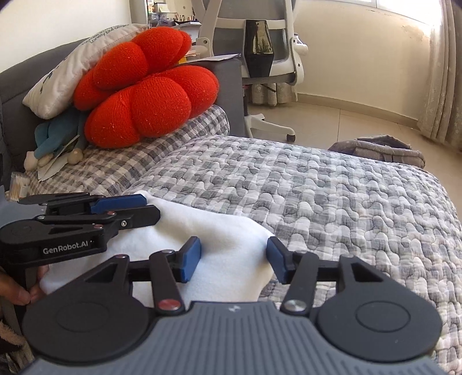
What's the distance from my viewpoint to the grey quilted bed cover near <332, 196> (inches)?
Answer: Its depth is about 9.7 in.
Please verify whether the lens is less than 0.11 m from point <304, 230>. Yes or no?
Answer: No.
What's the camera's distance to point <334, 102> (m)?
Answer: Around 1.725 m.
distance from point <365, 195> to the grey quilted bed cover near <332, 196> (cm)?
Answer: About 4.8 cm.
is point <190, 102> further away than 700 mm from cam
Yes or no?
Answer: No.
